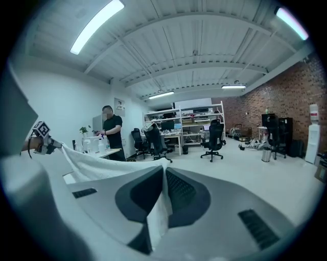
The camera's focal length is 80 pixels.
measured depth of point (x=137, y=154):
2.8 m
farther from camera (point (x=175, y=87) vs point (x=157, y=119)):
point (x=157, y=119)
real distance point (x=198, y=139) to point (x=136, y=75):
3.4 m
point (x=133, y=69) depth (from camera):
1.8 m
